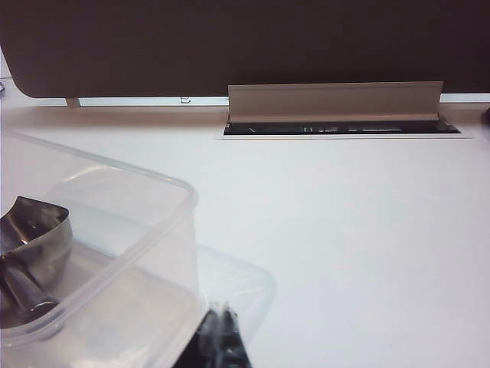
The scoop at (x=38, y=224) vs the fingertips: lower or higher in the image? higher
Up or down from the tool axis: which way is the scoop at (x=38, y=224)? down
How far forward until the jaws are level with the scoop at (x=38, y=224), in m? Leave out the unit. 0.187
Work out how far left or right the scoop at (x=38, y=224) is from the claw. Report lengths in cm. left 17.8
